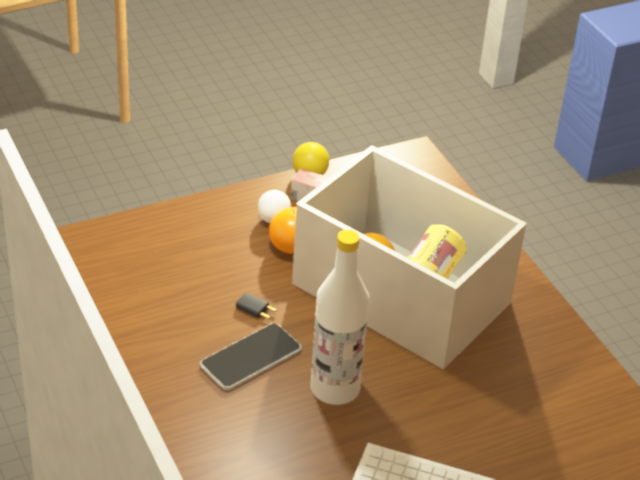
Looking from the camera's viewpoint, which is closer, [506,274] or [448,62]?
[506,274]

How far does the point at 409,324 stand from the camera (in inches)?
88.06

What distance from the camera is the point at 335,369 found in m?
2.123

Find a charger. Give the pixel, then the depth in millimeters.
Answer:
[253, 305], 2306 millimeters

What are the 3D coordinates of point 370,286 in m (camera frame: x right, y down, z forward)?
(0.079, 0.072, 2.249)

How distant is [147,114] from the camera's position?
4.024 meters

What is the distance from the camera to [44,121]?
13.036ft

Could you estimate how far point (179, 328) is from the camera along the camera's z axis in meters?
2.277

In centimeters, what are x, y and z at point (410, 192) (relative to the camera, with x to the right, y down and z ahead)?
(14.9, -7.8, 237.0)

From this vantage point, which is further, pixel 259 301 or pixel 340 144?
pixel 340 144

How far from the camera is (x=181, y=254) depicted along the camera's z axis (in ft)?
7.908

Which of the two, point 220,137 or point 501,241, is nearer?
point 501,241

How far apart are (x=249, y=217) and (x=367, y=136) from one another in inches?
61.03

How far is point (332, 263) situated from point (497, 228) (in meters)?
0.267

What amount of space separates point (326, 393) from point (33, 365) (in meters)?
0.605

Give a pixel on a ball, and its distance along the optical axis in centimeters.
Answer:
(272, 204), 244.5 centimeters

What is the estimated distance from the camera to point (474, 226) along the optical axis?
2.317 meters

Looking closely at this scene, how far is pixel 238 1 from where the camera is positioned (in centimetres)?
450.0

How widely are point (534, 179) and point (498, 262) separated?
67.13 inches
